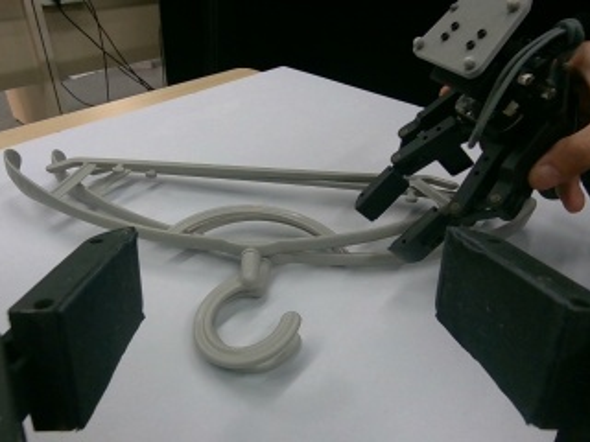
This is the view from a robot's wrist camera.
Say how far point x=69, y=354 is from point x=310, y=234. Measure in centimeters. roughly 26.3cm
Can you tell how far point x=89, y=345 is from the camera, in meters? About 0.070m.
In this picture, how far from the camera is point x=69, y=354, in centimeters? 6.4cm from the camera.
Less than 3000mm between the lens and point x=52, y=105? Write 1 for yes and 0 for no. 1
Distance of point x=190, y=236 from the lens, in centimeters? Close to 28.2cm.
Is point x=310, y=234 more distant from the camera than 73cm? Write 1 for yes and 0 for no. 0
